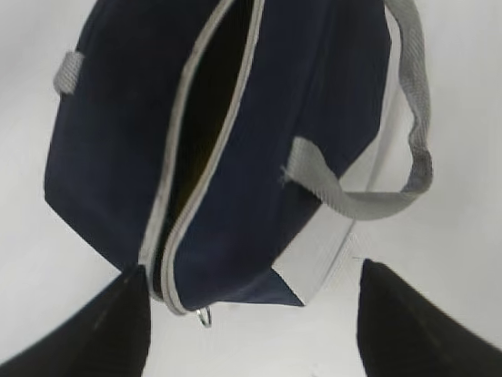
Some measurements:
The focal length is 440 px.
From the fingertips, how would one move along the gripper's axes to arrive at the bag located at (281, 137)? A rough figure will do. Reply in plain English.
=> Estimate: 1 cm right, 2 cm up and 7 cm forward.
